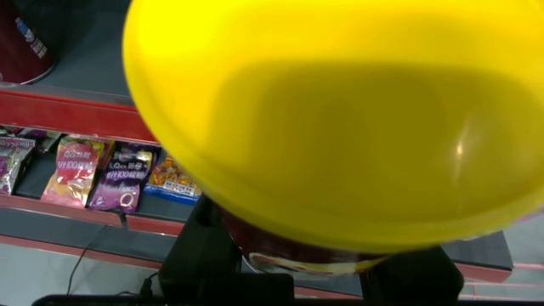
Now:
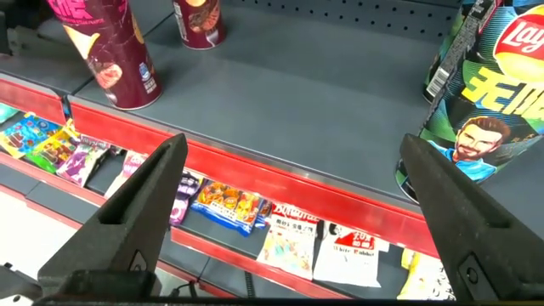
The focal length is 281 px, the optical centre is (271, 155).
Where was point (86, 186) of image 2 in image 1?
[15, 193]
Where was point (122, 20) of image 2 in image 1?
out of view
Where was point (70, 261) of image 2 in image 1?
on the gripper
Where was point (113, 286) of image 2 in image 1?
on the gripper
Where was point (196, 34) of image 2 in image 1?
out of view
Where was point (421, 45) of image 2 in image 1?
out of view
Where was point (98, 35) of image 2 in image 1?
out of view
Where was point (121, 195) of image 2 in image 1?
on the gripper
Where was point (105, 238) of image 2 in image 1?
on the gripper
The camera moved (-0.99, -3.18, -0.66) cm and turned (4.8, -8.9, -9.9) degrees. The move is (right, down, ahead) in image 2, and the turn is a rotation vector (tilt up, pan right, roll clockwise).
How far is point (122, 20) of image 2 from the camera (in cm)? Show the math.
Match in image 1: out of view, so can't triangulate
Estimated depth ≈ 26.4 cm
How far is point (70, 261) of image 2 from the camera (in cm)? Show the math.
Match in image 1: it moves with the camera, so can't triangulate
Estimated depth ≈ 6.9 cm
